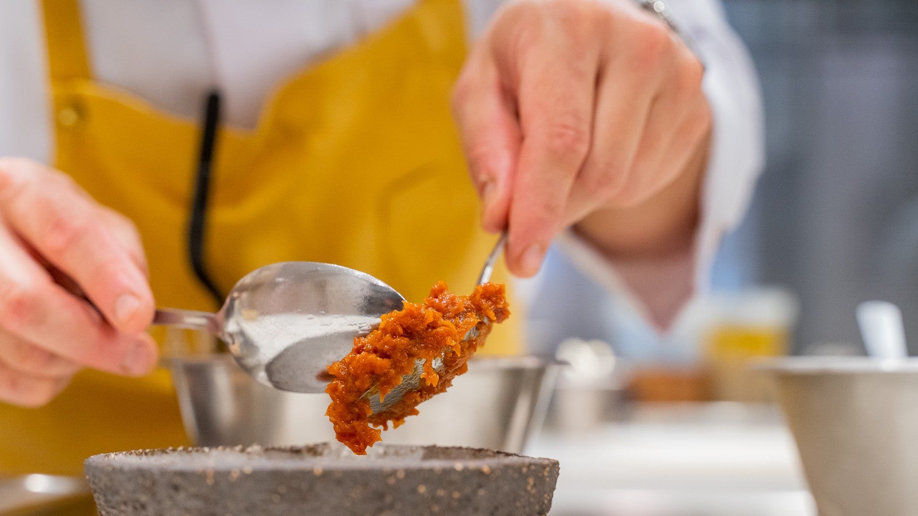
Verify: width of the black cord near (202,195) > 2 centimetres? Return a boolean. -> False
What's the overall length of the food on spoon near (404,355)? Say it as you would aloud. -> Seven centimetres
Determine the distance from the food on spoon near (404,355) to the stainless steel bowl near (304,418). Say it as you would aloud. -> Fifteen centimetres
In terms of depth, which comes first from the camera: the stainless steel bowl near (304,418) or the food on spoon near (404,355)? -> The food on spoon
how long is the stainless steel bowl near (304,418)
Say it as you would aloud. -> Fifteen centimetres
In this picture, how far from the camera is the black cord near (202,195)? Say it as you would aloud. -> Seventy-one centimetres
